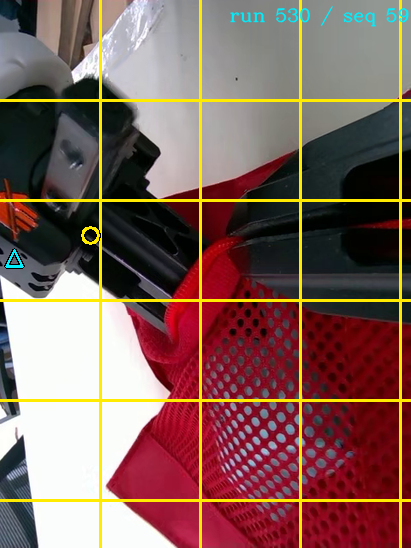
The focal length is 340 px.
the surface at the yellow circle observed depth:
10.4cm
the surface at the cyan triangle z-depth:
10.0cm
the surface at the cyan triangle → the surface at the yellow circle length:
2.3cm
